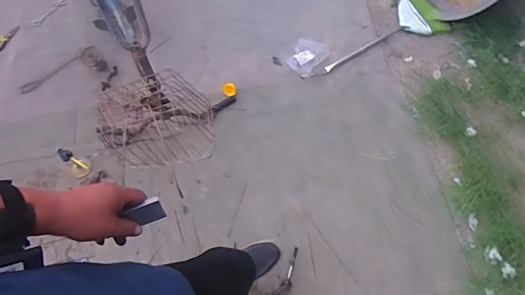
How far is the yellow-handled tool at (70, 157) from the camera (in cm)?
141.4
